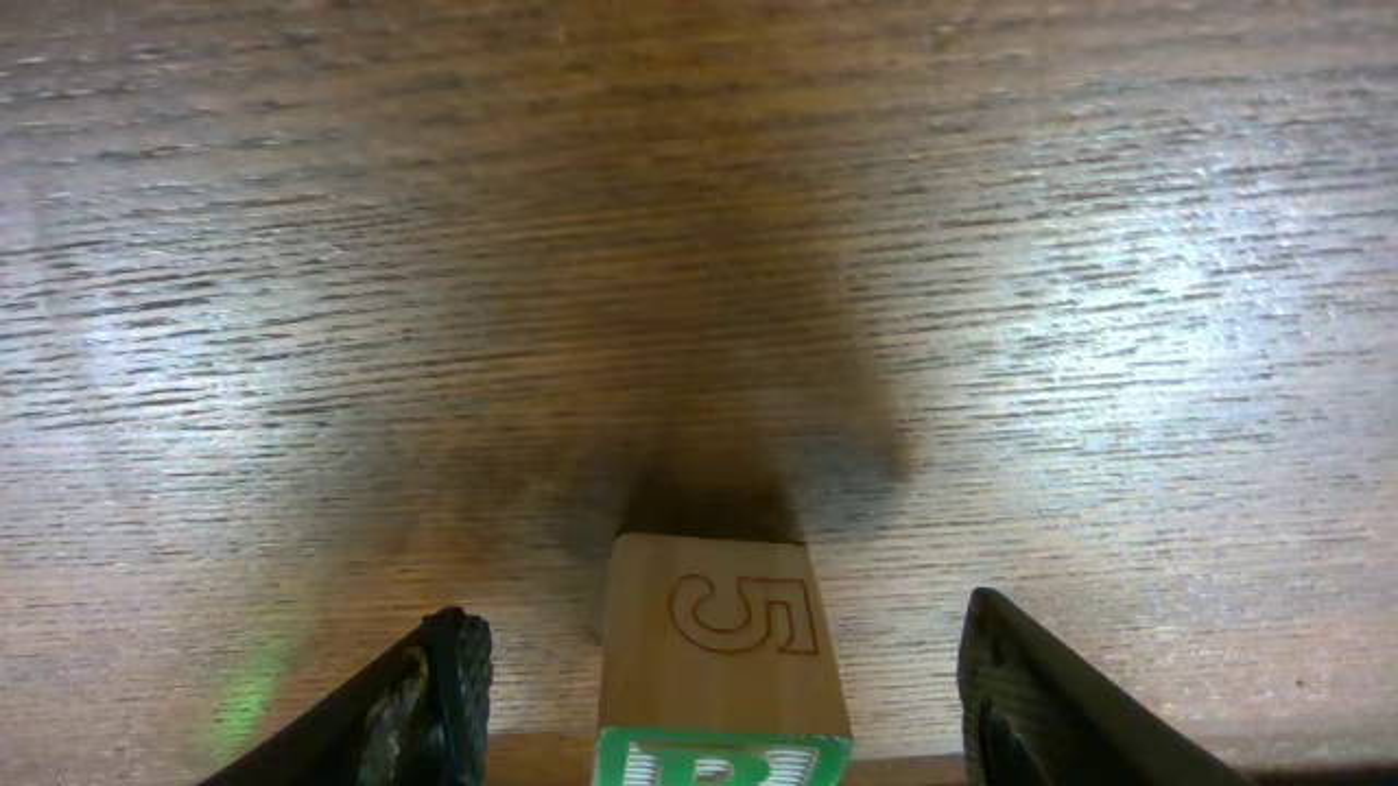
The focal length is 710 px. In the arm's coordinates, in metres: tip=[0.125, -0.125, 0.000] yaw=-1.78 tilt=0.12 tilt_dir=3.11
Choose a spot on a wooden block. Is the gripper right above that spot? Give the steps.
Wooden block: at (721, 673)
Where the gripper would land: (693, 644)
Error right in the image ~ 0.004 m
Error up in the image ~ 0.007 m (measured parallel to the ground, though from here the point appears below the landing spot)
Image right, in the arm's axes = (cos(yaw), sin(yaw)) = (cos(-1.78), sin(-1.78)) = (-0.208, -0.978)
Image up, in the arm's axes = (-sin(yaw), cos(yaw)) = (0.978, -0.208)
Move = error right * image right + error up * image up = 0.004 * (-0.208, -0.978) + 0.007 * (0.978, -0.208) = (0.006, -0.005) m
New position = tip + move = (0.125, -0.125) + (0.006, -0.005) = (0.131, -0.130) m
Distance to move = sqrt(0.006**2 + (-0.005)**2) = 0.008 m
Lined up (within 0.02 m)? 0.008 < 0.02, so yes
